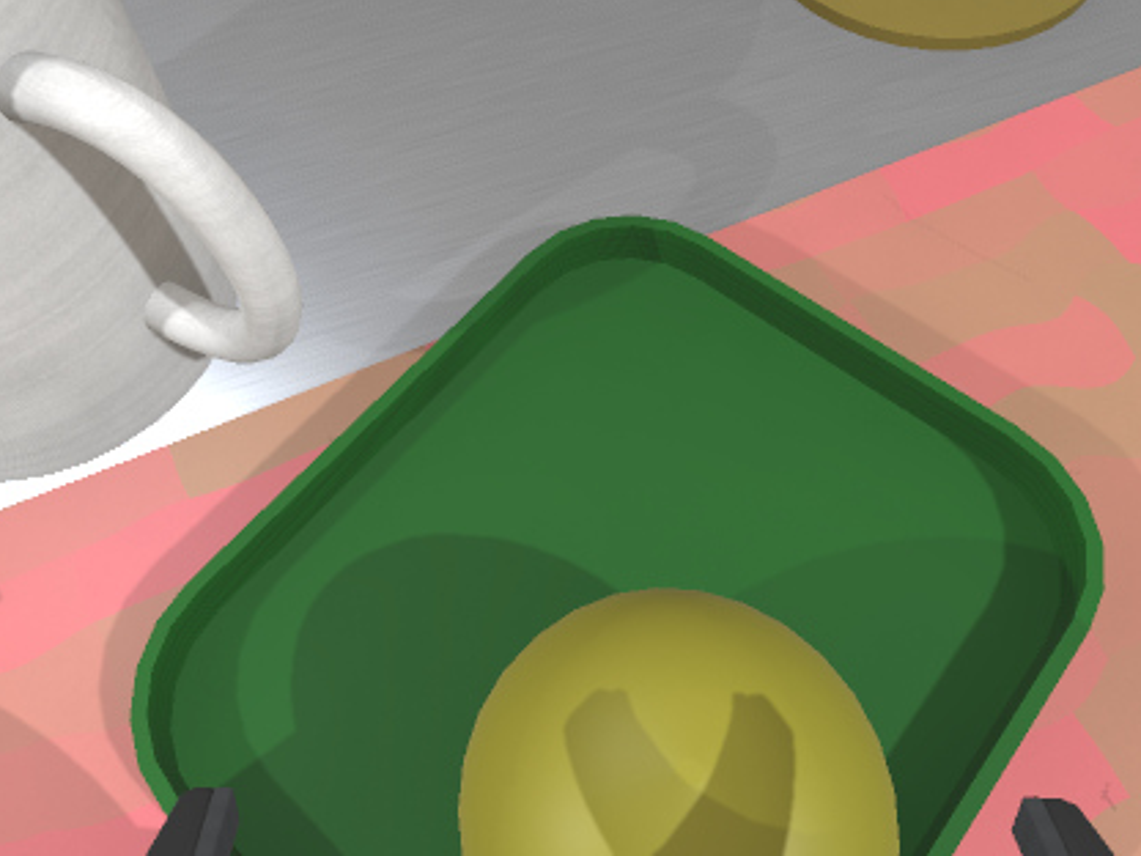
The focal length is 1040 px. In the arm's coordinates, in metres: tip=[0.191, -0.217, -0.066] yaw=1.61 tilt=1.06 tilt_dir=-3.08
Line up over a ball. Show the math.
Ball: pixel (673, 742)
Where the gripper would land, going straight down: (616, 837)
Gap right in the image ≈ 0.006 m
Gap up in the image ≈ 0.010 m
Image right, in the arm's axes = (cos(yaw), sin(yaw)) = (cos(1.61), sin(1.61)) = (-0.039, 0.999)
Image up, in the arm's axes = (-sin(yaw), cos(yaw)) = (-0.999, -0.039)
Move = gap right * image right + gap up * image up = 0.006 * (-0.039, 0.999) + 0.010 * (-0.999, -0.039) = (-0.010, 0.006) m
Target = tip + move = (0.191, -0.217) + (-0.010, 0.006) = (0.181, -0.211) m
Distance to move = sqrt((-0.010)^2 + 0.006^2) = 0.012 m
Lined up to begin with (within 0.02 m)? 0.012 < 0.02, so yes
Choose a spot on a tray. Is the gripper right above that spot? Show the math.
Tray: pixel (591, 489)
Where the gripper would land, going straight down: (616, 837)
Gap right in the image ≈ -0.001 m
Gap up in the image ≈ 0.064 m
Image right, in the arm's axes = (cos(yaw), sin(yaw)) = (cos(1.61), sin(1.61)) = (-0.039, 0.999)
Image up, in the arm's axes = (-sin(yaw), cos(yaw)) = (-0.999, -0.039)
Move = gap right * image right + gap up * image up = -0.001 * (-0.039, 0.999) + 0.064 * (-0.999, -0.039) = (-0.064, -0.003) m
Target = tip + move = (0.191, -0.217) + (-0.064, -0.003) = (0.127, -0.220) m
Distance to move = sqrt((-0.064)^2 + (-0.003)^2) = 0.064 m
Lined up (within 0.02 m)? 0.064 >= 0.02, so no
